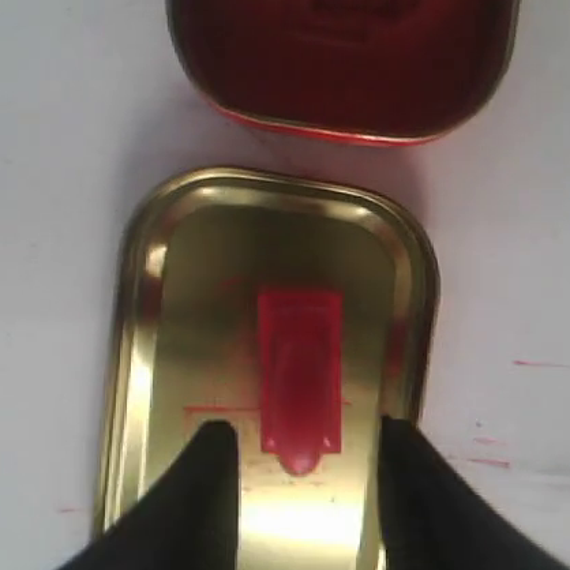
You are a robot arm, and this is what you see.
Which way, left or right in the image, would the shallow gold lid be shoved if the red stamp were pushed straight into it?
left
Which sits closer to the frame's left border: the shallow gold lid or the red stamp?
the shallow gold lid
